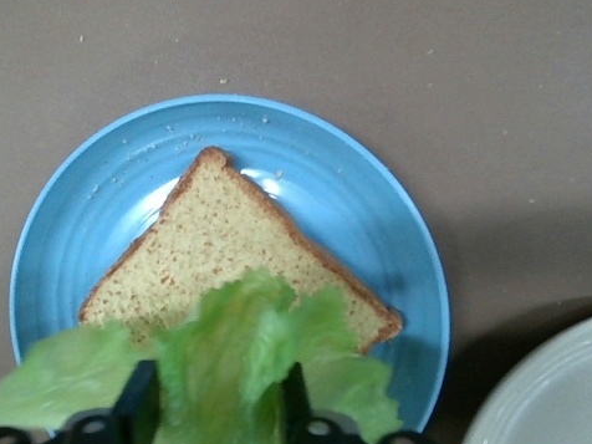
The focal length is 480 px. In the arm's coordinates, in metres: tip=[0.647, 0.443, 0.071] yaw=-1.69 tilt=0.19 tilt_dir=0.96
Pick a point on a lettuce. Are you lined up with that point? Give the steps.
Lettuce: pixel (225, 361)
Spot straight below the gripper: (220, 390)
Gap right in the image ≈ 0.006 m
Gap up in the image ≈ 0.017 m
Image right, in the arm's axes = (cos(yaw), sin(yaw)) = (cos(-1.69), sin(-1.69)) = (-0.119, -0.993)
Image up, in the arm's axes = (-sin(yaw), cos(yaw)) = (0.993, -0.119)
Move = gap right × image right + gap up × image up = 0.006 × (-0.119, -0.993) + 0.017 × (0.993, -0.119) = (0.016, -0.008) m
New position = tip + move = (0.647, 0.443) + (0.016, -0.008) = (0.663, 0.435) m
Distance to move = √(0.016² + (-0.008)²) = 0.018 m
Lined up (within 0.02 m)? 0.018 < 0.02, so yes
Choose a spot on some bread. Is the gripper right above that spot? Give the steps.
Bread: pixel (217, 230)
Spot straight below the gripper: (220, 390)
Gap right in the image ≈ -0.012 m
Gap up in the image ≈ 0.052 m
Image right, in the arm's axes = (cos(yaw), sin(yaw)) = (cos(-1.69), sin(-1.69)) = (-0.119, -0.993)
Image up, in the arm's axes = (-sin(yaw), cos(yaw)) = (0.993, -0.119)
Move = gap right × image right + gap up × image up = -0.012 × (-0.119, -0.993) + 0.052 × (0.993, -0.119) = (0.053, 0.006) m
New position = tip + move = (0.647, 0.443) + (0.053, 0.006) = (0.700, 0.449) m
Distance to move = √(0.053² + 0.006²) = 0.053 m
Lined up (within 0.02 m)? 0.053 ≥ 0.02, so no
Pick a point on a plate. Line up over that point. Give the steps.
Plate: pixel (103, 197)
Spot straight below the gripper: (220, 390)
Gap right in the image ≈ -0.073 m
Gap up in the image ≈ 0.068 m
Image right, in the arm's axes = (cos(yaw), sin(yaw)) = (cos(-1.69), sin(-1.69)) = (-0.119, -0.993)
Image up, in the arm's axes = (-sin(yaw), cos(yaw)) = (0.993, -0.119)
Move = gap right × image right + gap up × image up = -0.073 × (-0.119, -0.993) + 0.068 × (0.993, -0.119) = (0.076, 0.064) m
New position = tip + move = (0.647, 0.443) + (0.076, 0.064) = (0.723, 0.507) m
Distance to move = √(0.076² + 0.064²) = 0.099 m
Lined up before the move (within 0.02 m)? 0.099 ≥ 0.02, so no
